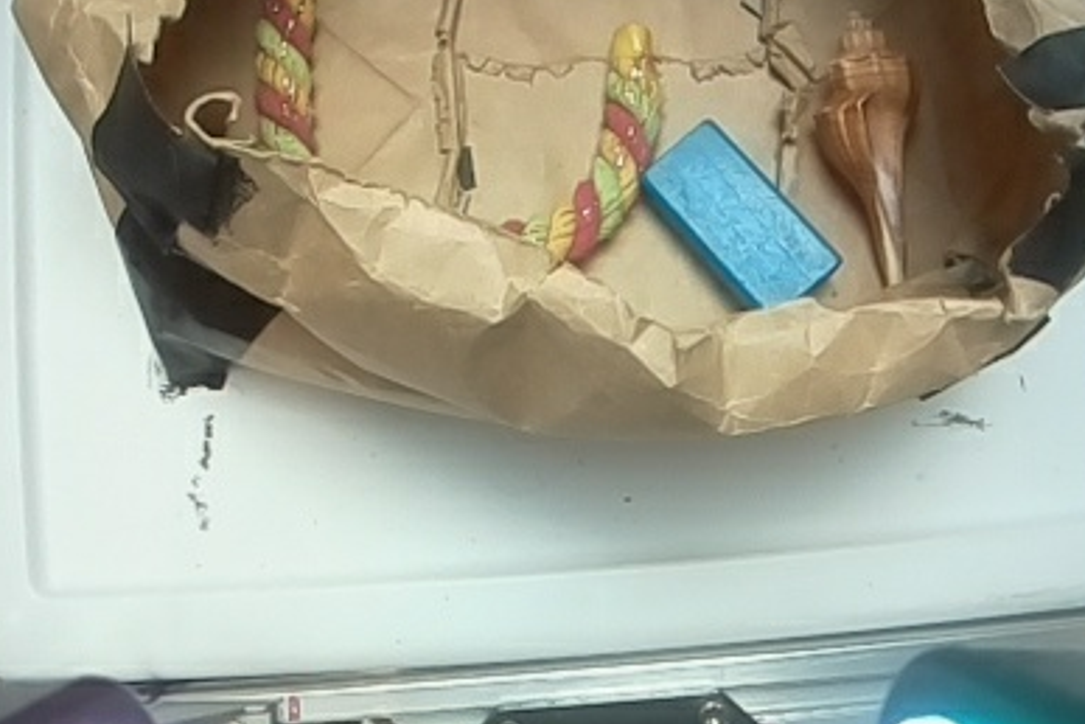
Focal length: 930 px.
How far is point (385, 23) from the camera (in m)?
0.302
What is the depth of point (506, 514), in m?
0.298
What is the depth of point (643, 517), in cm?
29.7
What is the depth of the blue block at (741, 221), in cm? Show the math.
Real size ≈ 3.1 cm
Edges: (701, 259), (777, 189)
Size in the image = √((777 - 701)² + (259 - 189)²) = 103 px
Depth = focal length · real size / size in the image = 930 · 3.1 / 103 = 28.0 cm
